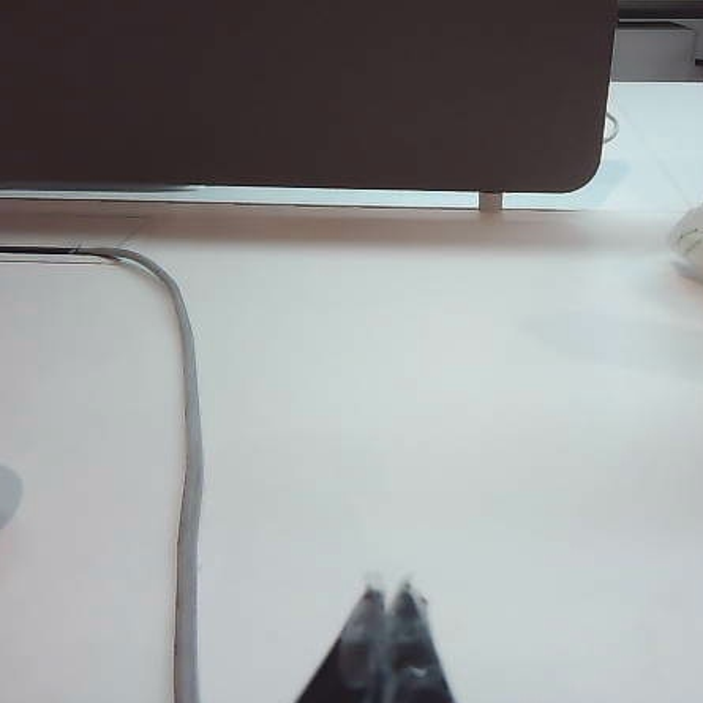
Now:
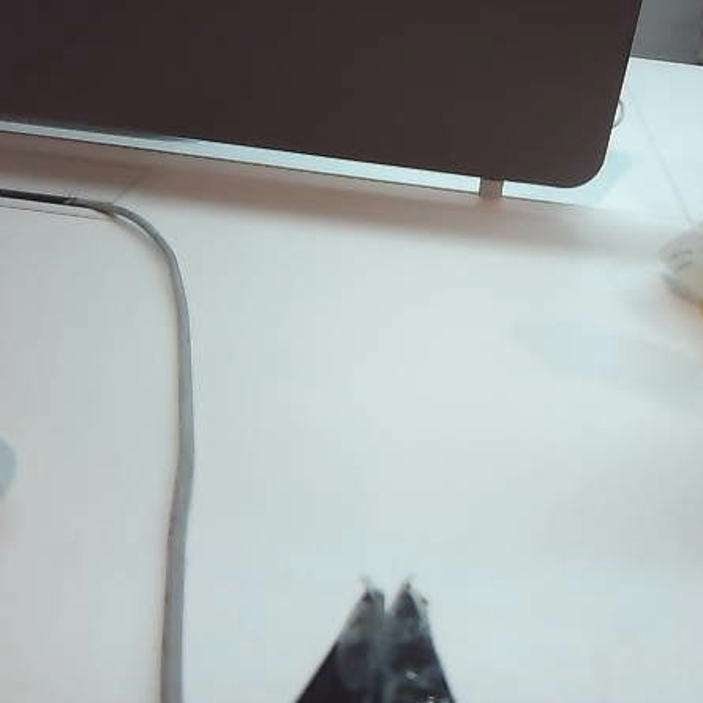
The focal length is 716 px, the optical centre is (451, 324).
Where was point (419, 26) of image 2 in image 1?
[402, 46]
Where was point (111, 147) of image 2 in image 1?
[113, 202]
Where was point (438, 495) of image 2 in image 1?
[458, 482]
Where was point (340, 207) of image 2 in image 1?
[341, 233]
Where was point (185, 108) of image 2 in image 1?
[182, 153]
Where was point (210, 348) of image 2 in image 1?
[216, 367]
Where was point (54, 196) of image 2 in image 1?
[57, 248]
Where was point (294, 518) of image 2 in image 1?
[309, 516]
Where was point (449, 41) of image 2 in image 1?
[433, 58]
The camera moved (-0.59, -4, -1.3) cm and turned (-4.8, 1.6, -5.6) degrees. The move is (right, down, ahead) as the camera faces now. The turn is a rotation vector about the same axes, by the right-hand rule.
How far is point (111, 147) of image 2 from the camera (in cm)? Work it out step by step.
In image 1: (113, 202)
Lens distortion: small
Corrected for the turn = (113, 202) rotated by (4.8, -1.6, 5.6) degrees = (98, 102)
Shift in y = 102 − 147 = -45 px
Pixels from centre = 102 − 324 = -222 px
Depth = (focal length × move down − pixels from centre × move ahead) / shift = (716 × (-4) − (-222) × (-1.3)) / (-45) = (-2864 − 288.6) / (-45) = -3152.6 / (-45) = 70.1 cm
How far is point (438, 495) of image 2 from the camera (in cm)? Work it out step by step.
In image 1: (458, 482)
Lens distortion: small
Corrected for the turn = (458, 482) rotated by (4.8, -1.6, 5.6) degrees = (426, 419)
Shift in y = 419 − 495 = -76 px
Pixels from centre = 419 − 324 = 95 px
Depth = (focal length × move down − pixels from centre × move ahead) / shift = (716 × (-4) − 95 × (-1.3)) / (-76) = (-2864 − (-123.5)) / (-76) = -2740.5 / (-76) = 36.1 cm
